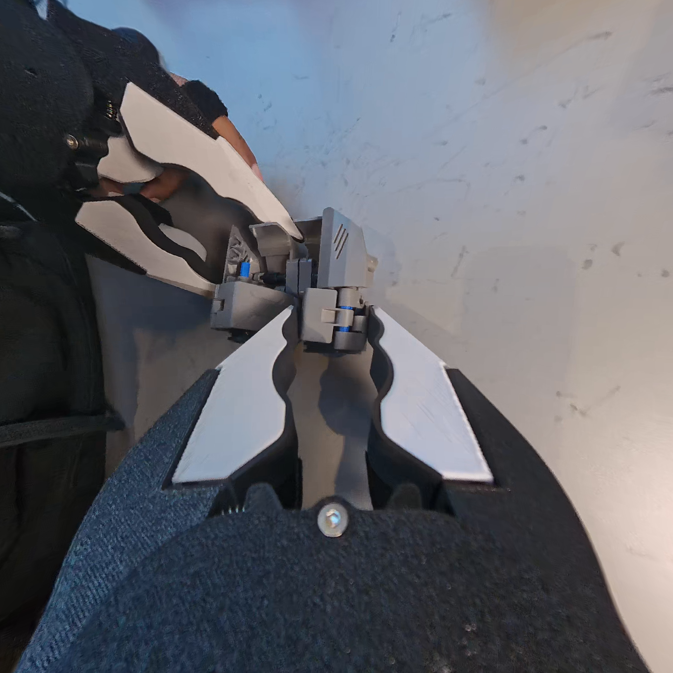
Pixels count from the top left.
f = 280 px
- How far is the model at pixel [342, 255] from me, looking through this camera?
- about 0.127 m
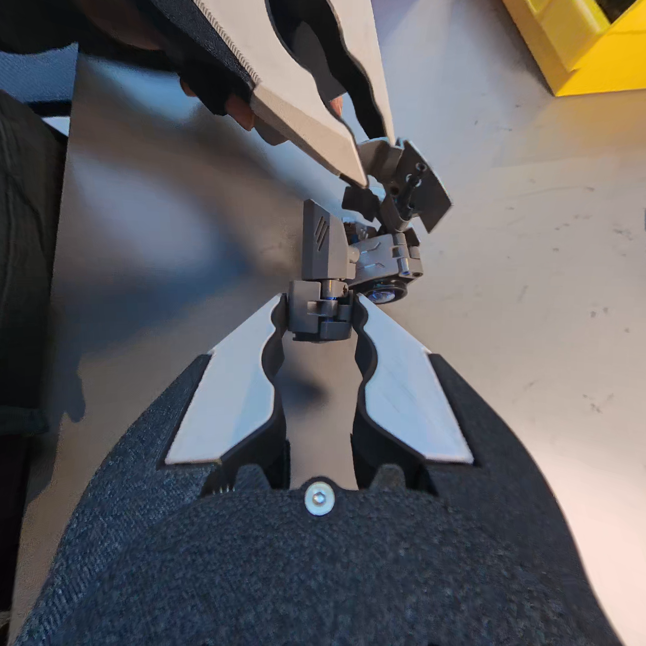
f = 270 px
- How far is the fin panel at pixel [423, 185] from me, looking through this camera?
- about 0.130 m
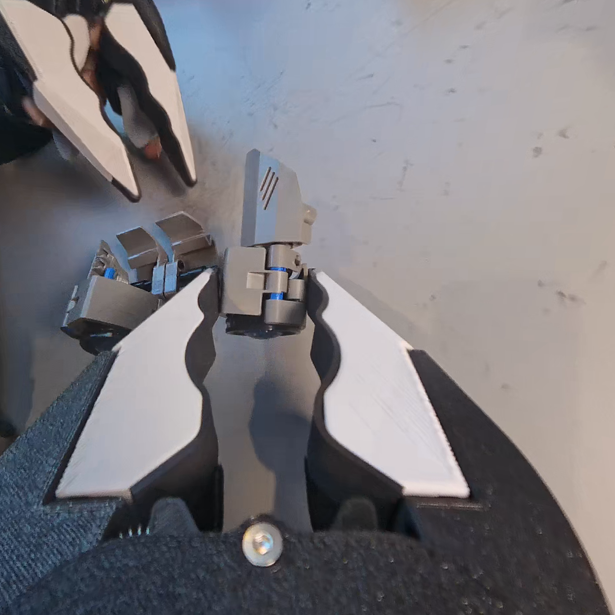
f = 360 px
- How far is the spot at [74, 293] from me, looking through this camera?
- about 0.172 m
